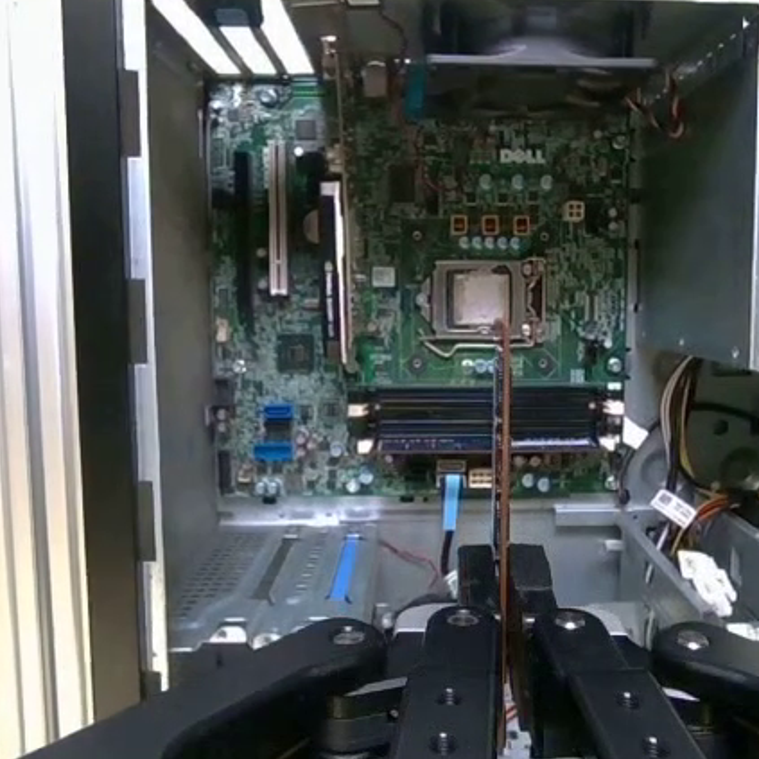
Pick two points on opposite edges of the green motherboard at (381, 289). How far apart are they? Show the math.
Real size ~ 24.1 cm
Opposite edges: (214, 289), (625, 289)
Apparent size = 625 - 214 = 411 px
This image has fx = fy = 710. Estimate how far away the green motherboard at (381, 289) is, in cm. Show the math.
Distance from the camera = focal length * real size / apparent size = 710 * 24.1 / 411 = 41.6 cm
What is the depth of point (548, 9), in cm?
26.6
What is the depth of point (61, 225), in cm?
42.3
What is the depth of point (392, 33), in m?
0.311
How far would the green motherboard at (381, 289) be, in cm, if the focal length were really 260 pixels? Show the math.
Distance from the camera = focal length * real size / apparent size = 260 * 24.1 / 411 = 15.2 cm
